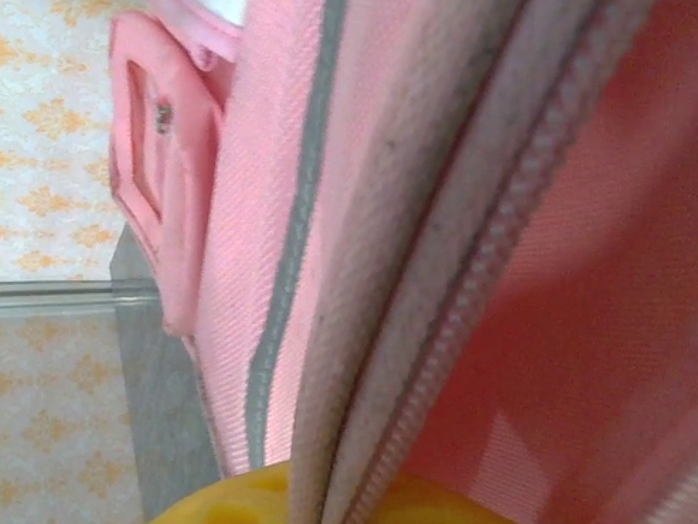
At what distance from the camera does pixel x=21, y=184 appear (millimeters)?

about 591mm

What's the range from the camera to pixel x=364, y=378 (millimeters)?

about 60mm

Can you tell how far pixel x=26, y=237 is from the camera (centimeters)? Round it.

about 68cm

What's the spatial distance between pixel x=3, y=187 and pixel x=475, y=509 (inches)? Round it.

about 26in

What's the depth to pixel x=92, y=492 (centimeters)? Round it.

about 71cm

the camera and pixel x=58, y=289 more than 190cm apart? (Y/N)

N

